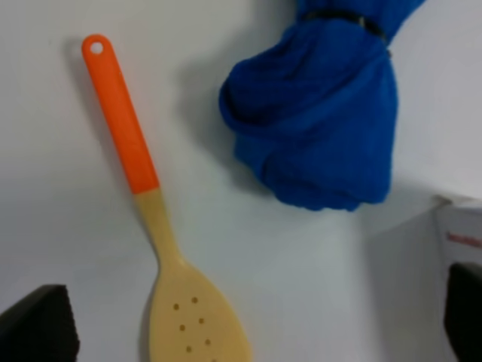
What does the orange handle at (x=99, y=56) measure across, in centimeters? Roughly 1.4 centimeters.
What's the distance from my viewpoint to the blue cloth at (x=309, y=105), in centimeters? Roughly 19.8 centimeters.
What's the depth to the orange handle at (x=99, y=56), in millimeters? Roughly 214 millimeters.
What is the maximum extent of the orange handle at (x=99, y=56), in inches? Roughly 3.0 inches.
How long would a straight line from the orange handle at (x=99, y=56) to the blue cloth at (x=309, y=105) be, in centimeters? Roughly 10.0 centimeters.
